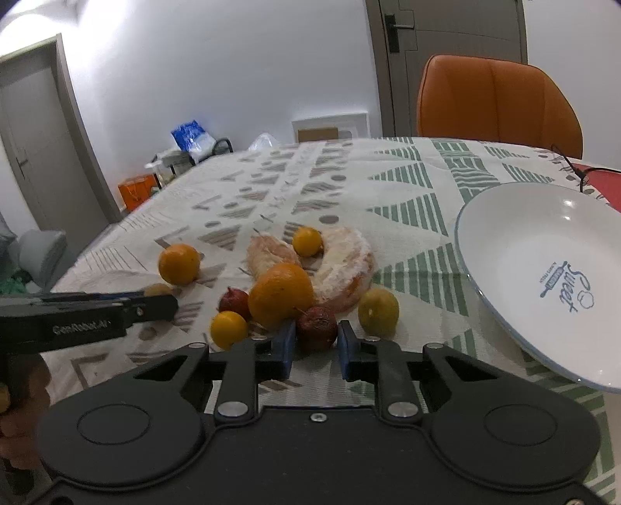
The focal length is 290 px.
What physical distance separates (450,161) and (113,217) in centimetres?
285.7

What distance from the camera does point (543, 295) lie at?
6.17 inches

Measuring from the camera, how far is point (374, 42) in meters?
1.219

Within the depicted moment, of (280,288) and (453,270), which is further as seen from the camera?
(453,270)

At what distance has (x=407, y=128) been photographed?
1489mm

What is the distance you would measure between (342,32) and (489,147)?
1347mm

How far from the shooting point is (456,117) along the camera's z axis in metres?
0.562

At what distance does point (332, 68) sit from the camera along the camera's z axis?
54.20 inches

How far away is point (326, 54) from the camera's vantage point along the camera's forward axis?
1.329m

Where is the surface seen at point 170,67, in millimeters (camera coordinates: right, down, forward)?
(-1028, -1311, 1497)

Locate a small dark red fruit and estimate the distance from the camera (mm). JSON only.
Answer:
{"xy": [317, 327], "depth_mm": 136}

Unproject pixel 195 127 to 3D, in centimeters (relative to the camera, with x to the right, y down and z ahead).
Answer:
(-83.9, -87.7, 171.3)

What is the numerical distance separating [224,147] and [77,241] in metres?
1.622

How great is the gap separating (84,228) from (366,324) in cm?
281.6

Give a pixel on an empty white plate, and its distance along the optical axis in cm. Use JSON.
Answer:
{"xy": [543, 272], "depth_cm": 17.1}

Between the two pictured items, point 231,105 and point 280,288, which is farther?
point 231,105

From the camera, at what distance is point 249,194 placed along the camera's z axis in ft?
1.153

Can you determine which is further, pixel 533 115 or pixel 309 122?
pixel 309 122

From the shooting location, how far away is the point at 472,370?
71 millimetres
